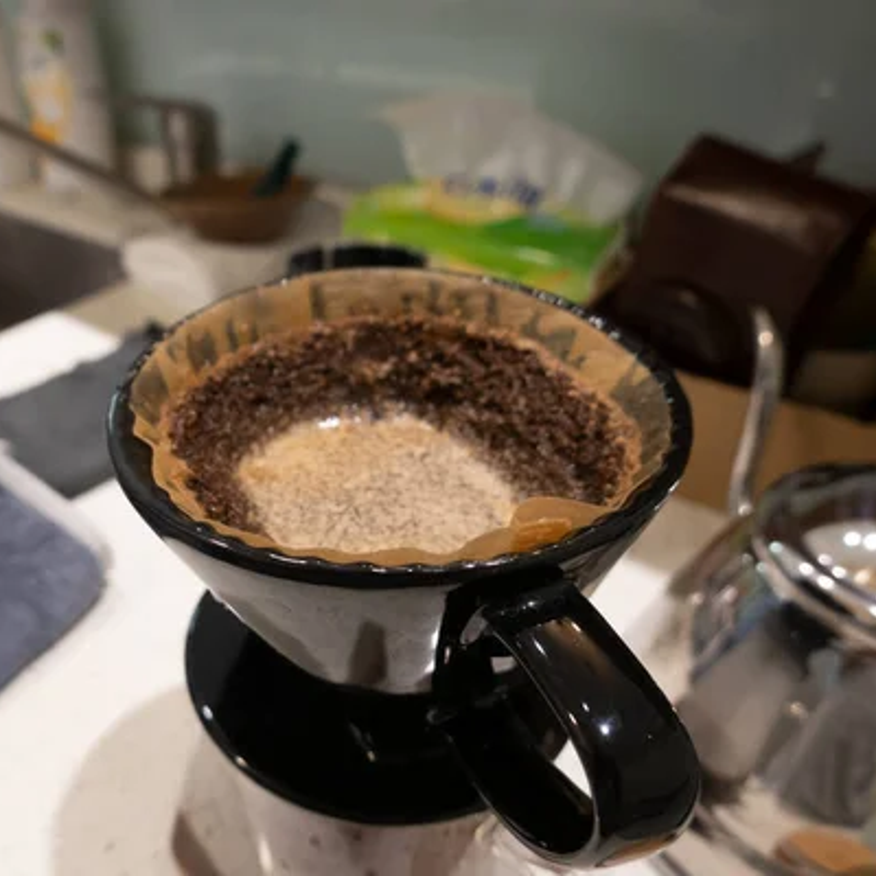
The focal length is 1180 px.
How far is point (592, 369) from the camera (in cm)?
24.7
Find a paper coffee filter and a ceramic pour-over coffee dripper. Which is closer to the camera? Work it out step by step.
Paper coffee filter: pixel (401, 301), depth ≈ 26.7 cm
Ceramic pour-over coffee dripper: pixel (469, 585), depth ≈ 20.2 cm
Compare the depths: 20.2 < 26.7
Closer: ceramic pour-over coffee dripper
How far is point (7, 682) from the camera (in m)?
0.303
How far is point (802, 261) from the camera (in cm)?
33.3
